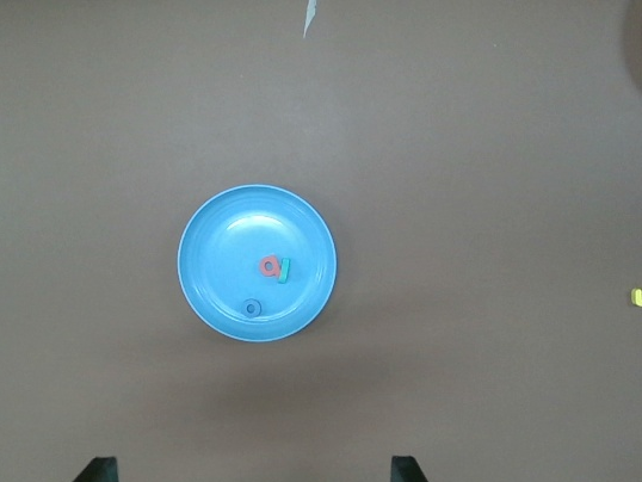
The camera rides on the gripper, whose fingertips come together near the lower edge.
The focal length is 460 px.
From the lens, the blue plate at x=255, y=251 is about 593 mm away.
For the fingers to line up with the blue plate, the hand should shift 28 mm left.
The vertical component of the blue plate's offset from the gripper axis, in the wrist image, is 76 mm up.
